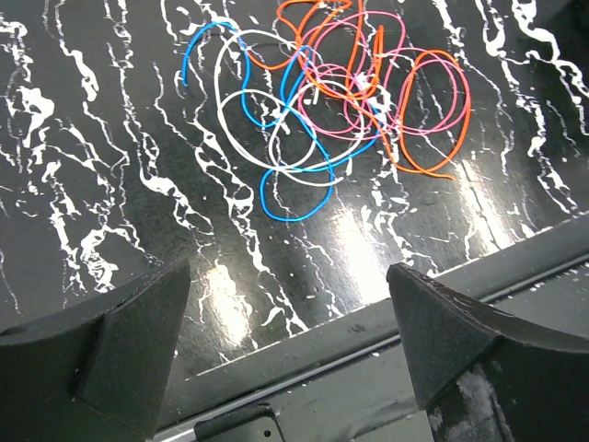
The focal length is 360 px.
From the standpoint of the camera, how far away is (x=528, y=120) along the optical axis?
33.6 cm

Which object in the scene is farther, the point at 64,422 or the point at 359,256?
the point at 359,256

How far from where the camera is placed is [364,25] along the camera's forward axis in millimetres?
341

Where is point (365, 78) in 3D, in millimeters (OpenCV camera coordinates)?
(66, -137, 337)

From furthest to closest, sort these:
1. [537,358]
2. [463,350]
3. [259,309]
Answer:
[259,309], [463,350], [537,358]

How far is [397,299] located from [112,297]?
0.10 m

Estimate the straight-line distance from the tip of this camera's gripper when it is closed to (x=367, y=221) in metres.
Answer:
0.19

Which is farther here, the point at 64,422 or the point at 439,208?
the point at 439,208

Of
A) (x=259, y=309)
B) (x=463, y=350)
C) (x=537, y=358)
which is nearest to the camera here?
(x=537, y=358)

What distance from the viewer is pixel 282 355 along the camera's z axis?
333 millimetres

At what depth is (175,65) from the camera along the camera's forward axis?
338 mm

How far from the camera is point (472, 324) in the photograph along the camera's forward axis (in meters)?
0.09

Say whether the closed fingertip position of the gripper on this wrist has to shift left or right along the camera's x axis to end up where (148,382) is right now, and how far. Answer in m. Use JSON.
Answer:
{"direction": "left", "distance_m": 0.042}

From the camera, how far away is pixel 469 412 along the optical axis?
0.09 m

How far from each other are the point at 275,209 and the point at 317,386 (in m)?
0.16

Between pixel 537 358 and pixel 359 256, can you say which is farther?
pixel 359 256

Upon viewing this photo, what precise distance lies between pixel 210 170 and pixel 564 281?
0.34m

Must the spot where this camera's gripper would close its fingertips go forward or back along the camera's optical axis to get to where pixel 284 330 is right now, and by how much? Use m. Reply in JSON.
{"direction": "forward", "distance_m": 0.175}

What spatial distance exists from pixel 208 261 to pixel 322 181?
0.417 ft

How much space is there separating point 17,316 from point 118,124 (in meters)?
0.20

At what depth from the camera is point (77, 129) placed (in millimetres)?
333

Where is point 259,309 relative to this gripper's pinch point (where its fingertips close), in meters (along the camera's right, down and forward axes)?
(-0.031, 0.058, 0.176)

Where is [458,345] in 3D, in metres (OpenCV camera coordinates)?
(0.042, 0.031, 0.091)

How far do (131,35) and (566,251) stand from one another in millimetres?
462

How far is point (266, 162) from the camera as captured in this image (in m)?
0.33

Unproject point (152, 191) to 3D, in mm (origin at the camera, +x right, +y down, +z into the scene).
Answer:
(-133, -30, 330)

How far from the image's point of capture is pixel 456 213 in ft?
1.08
